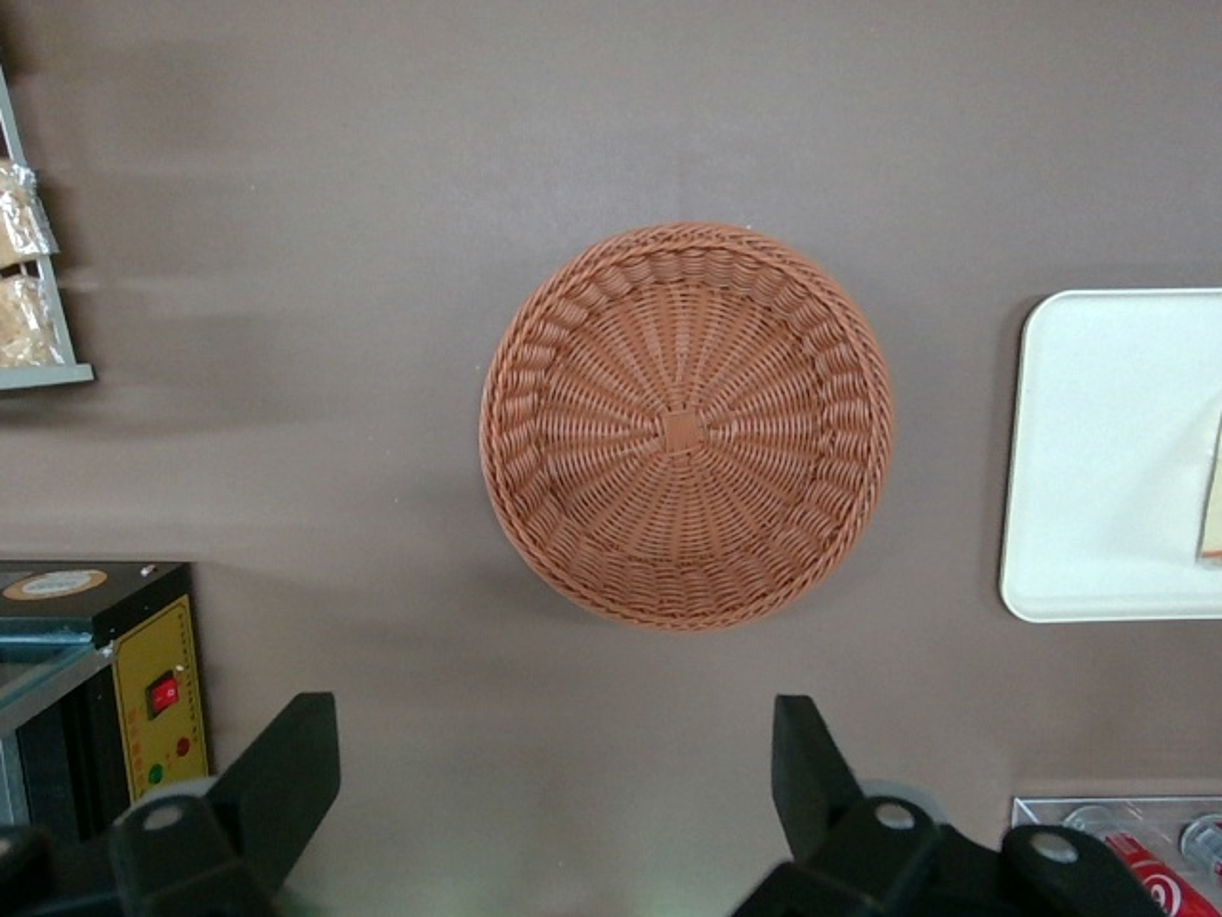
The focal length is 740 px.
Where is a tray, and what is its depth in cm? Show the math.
Position in the image: (1110, 461)
Endpoints: (1110, 291), (1110, 621)
Apparent size = 621 - 291 = 330 px
Actual size ≈ 26.9 cm
Distance = focal length * actual size / apparent size = 740 * 26.9 / 330 = 60.3 cm
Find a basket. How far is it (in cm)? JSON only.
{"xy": [684, 423], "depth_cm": 56.4}
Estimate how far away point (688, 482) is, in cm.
57.4
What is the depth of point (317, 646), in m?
0.611
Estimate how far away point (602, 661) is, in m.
0.616
